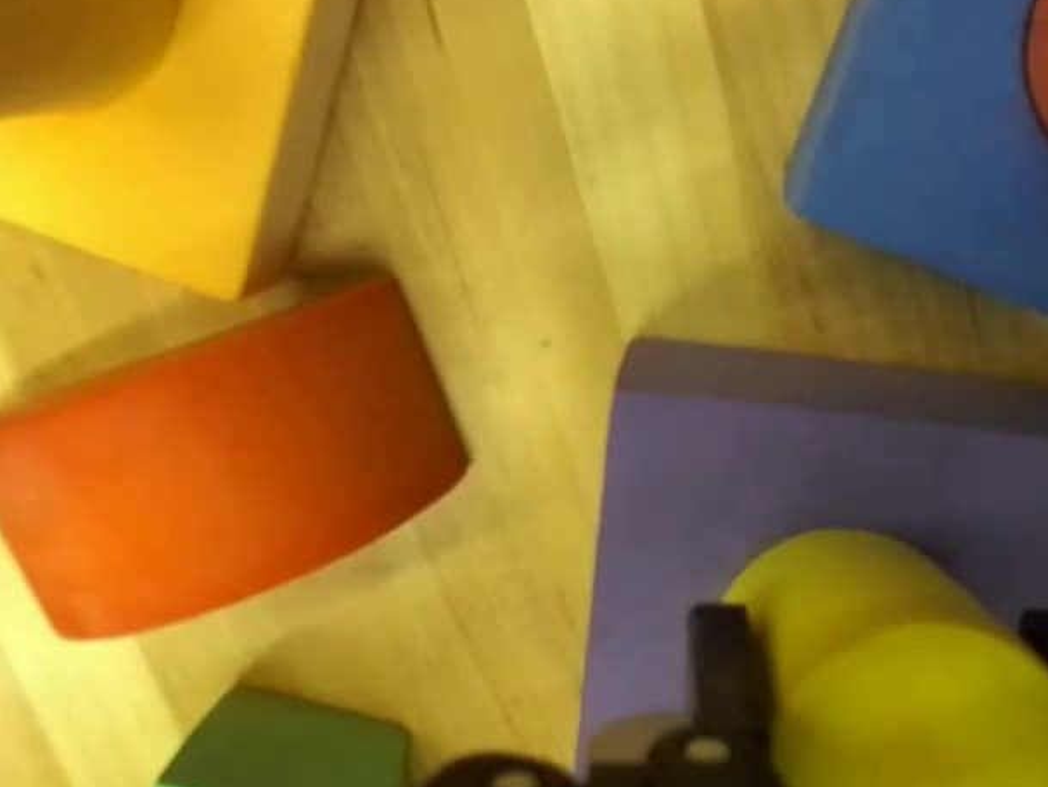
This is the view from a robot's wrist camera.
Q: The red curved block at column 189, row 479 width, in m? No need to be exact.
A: roughly 0.04 m
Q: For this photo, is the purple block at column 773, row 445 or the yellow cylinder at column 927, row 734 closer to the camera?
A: the yellow cylinder
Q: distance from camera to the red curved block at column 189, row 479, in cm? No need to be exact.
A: roughly 19 cm
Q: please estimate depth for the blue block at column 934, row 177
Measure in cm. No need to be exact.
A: roughly 17 cm
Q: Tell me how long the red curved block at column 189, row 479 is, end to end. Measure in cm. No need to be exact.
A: roughly 7 cm
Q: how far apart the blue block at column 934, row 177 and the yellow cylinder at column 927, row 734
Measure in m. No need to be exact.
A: roughly 0.08 m
